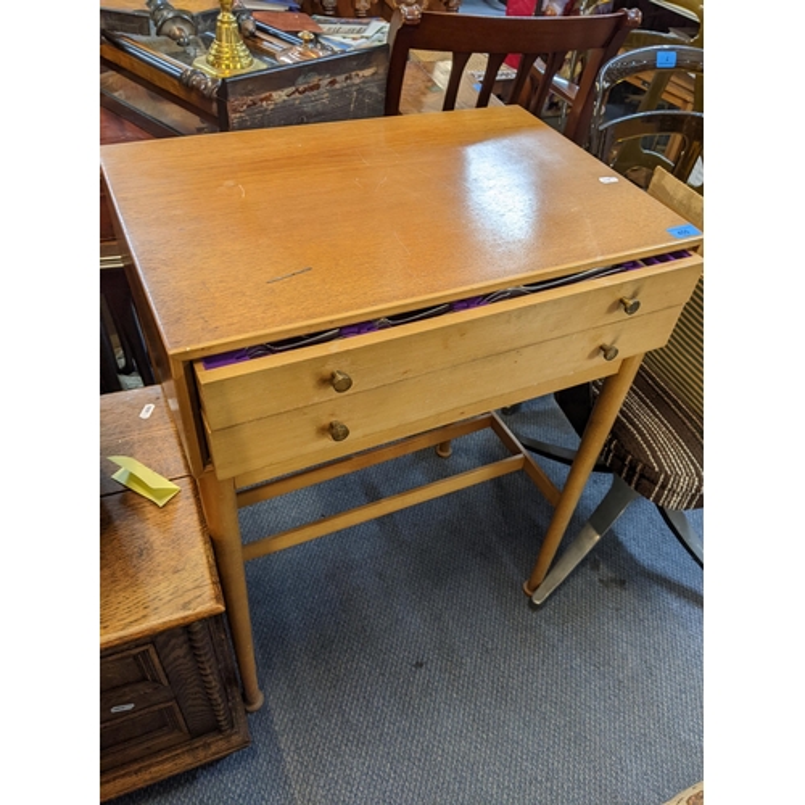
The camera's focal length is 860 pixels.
Operator: Is the light oak table at [367, 266]'s width under 55 in?
Robot: Yes
Operator: Which one's longer overall, the bottom drawer at [425, 398] or the yellow paper tag?
Robot: The bottom drawer
Operator: Okay, and how long is the top drawer at [432, 367]?
Robot: 19.6 in
Operator: Any idea how far the yellow paper tag at [144, 480] is from the light oak table at [367, 266]?
Robot: 14.6 in
Operator: Estimate, in the real 3D scene, the distance from the bottom drawer at [425, 398] to the top drawer at [432, 367].
Robot: 1.8 in
